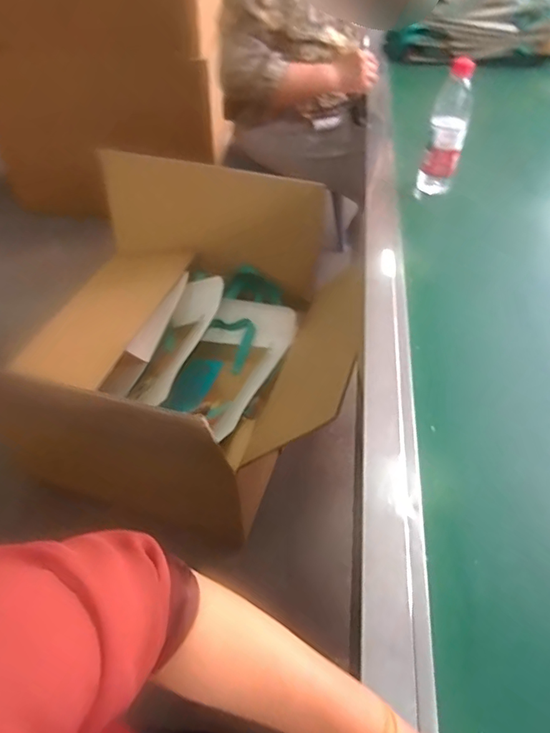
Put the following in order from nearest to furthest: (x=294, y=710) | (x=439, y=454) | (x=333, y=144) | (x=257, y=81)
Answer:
(x=294, y=710) → (x=439, y=454) → (x=257, y=81) → (x=333, y=144)

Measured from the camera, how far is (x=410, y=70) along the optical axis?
157.0 cm

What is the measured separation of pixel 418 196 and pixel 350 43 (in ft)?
1.654

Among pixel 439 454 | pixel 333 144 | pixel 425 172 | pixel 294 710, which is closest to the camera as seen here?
pixel 294 710

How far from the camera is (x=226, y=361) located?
1093 mm

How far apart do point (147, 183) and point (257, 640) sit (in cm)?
125.1

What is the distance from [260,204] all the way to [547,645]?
1194 millimetres

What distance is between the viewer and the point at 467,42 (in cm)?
152.6

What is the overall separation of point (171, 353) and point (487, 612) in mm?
795

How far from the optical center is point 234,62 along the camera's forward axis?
1097 mm

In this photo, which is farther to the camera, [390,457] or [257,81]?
[257,81]

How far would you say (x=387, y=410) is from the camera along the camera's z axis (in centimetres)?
58.4

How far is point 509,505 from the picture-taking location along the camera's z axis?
0.721m

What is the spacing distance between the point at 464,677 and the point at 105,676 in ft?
2.169

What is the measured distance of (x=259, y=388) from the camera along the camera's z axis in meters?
1.093

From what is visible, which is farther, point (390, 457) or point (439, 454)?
point (439, 454)

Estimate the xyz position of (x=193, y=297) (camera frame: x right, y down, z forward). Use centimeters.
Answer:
(-20.1, -17.2, 120.4)

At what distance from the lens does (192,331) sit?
113.6cm

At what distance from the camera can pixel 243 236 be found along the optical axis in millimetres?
1436

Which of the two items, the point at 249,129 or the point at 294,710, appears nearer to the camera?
the point at 294,710

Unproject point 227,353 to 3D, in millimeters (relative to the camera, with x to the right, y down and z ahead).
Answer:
(-108, -29, 1101)

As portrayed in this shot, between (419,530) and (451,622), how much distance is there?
0.351 meters

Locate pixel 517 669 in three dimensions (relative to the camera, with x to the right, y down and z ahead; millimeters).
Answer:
(333, 416, 668)
